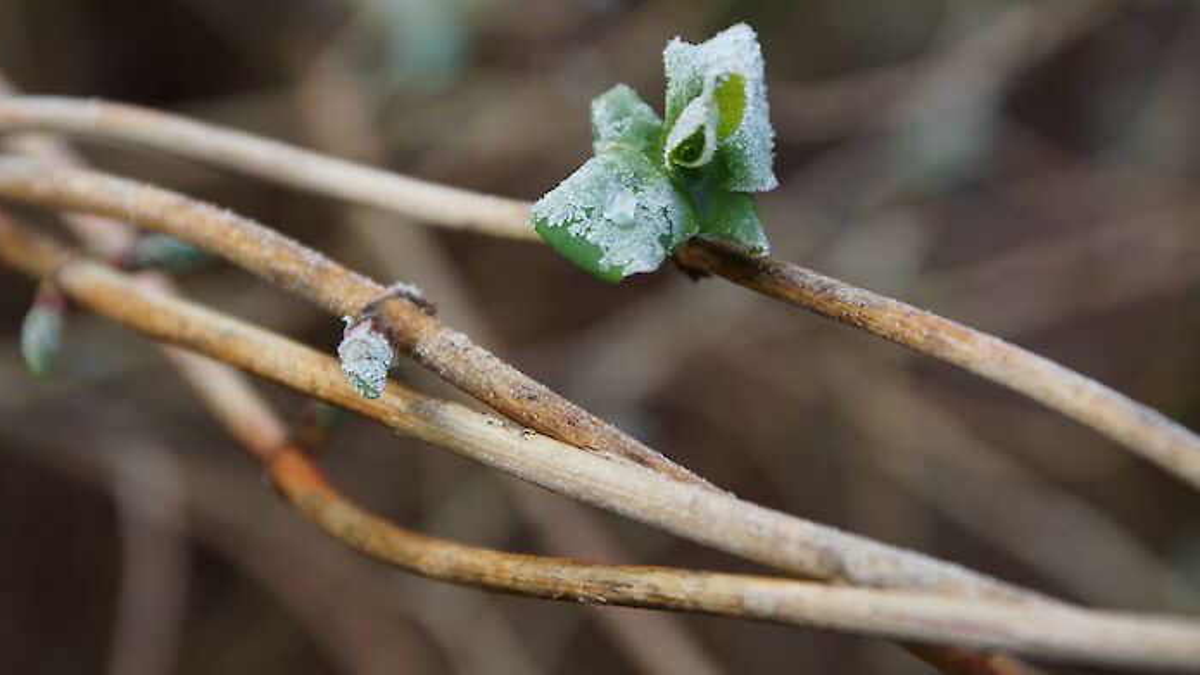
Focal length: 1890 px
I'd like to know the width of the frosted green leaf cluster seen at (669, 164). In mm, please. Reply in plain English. My estimate is 17mm.
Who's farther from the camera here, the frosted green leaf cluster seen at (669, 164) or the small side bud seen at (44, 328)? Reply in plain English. The small side bud, it's more distant.
